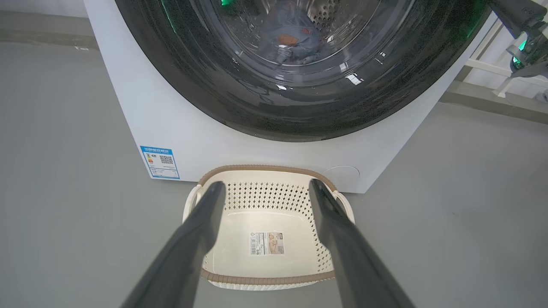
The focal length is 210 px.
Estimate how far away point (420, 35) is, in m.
0.276
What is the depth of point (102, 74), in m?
0.762
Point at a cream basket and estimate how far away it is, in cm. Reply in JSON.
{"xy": [267, 211], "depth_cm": 50.9}
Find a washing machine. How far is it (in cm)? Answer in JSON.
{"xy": [227, 105], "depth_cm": 33.2}
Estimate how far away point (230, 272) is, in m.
0.403
